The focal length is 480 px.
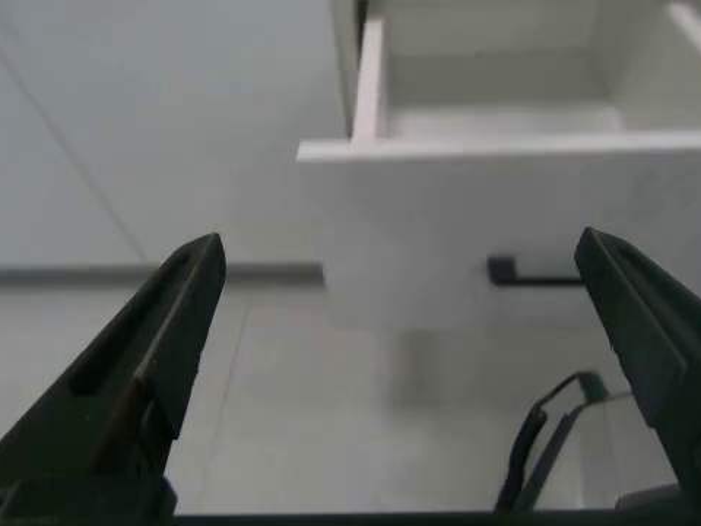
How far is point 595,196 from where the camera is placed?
30.1cm

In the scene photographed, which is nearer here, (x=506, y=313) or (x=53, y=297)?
(x=506, y=313)

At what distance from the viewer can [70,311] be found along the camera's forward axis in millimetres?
871

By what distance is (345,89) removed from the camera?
1.762ft

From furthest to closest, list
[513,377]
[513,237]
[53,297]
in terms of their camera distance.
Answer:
[53,297] → [513,377] → [513,237]

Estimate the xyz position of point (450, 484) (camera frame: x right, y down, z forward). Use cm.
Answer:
(12.9, 28.9, 62.8)

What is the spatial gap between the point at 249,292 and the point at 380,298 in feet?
1.63

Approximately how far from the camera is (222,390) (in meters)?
0.75

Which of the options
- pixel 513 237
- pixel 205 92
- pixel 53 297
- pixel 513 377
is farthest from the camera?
pixel 53 297

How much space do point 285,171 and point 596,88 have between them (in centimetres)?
39.6

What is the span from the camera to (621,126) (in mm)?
531

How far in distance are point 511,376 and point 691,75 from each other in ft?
1.47

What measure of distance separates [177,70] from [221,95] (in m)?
0.05

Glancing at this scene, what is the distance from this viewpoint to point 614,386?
68.8 cm

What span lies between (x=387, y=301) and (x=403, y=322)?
31 mm

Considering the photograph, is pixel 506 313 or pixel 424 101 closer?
pixel 506 313

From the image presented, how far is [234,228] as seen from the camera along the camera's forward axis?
720 mm

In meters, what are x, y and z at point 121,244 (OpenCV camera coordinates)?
(-0.356, -0.029, 0.765)

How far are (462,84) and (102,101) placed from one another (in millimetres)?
430

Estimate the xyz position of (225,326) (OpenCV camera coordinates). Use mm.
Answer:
(-211, 106, 823)

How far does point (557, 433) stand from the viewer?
613mm

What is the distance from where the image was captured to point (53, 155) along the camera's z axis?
2.076ft

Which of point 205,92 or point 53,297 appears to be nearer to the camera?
point 205,92
